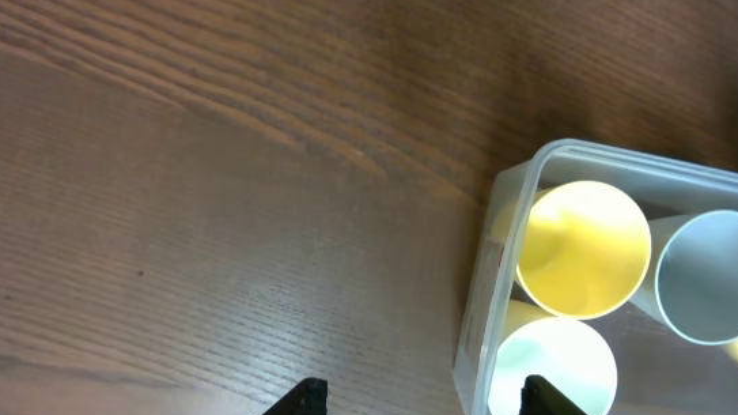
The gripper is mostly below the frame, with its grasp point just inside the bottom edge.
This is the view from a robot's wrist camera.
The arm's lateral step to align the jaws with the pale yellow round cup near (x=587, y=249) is 11.3cm to the right.
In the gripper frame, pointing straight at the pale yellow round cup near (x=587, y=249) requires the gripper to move down.
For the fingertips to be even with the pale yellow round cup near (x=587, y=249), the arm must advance 18.5cm.
